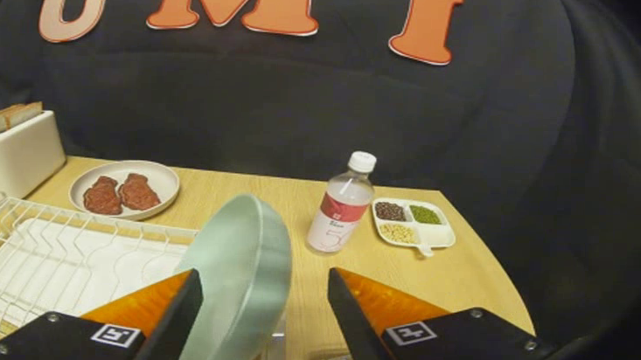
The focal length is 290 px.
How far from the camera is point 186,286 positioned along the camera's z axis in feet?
0.38

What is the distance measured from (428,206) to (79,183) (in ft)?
2.29

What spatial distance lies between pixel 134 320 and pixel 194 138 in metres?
0.57

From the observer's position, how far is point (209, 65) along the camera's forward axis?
1.618 ft

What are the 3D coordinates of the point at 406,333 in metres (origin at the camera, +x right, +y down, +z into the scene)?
(0.032, 0.057, 0.080)

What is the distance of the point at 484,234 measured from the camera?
33.26 inches

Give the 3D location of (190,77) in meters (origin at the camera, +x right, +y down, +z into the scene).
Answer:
(-0.253, -0.242, 0.500)

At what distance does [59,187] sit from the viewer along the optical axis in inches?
14.43

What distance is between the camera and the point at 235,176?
0.57 m

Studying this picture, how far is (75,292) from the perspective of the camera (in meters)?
0.21

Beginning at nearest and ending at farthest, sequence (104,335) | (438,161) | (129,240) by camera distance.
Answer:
(104,335) → (129,240) → (438,161)

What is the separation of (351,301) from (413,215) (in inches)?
18.39

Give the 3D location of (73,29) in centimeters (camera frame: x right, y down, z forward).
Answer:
(-52.0, -40.1, 36.8)

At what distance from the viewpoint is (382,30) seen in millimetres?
488

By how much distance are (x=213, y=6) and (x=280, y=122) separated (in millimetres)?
309

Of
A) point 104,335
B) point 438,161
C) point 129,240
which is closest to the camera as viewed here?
point 104,335

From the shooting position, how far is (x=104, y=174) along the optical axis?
0.43 m

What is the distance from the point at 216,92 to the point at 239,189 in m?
0.23

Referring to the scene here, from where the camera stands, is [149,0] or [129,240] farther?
[149,0]

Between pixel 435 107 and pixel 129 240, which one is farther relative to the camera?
pixel 435 107

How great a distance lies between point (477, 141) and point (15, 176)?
3.260ft

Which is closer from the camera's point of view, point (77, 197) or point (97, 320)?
point (97, 320)

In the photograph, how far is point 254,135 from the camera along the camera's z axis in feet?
1.95
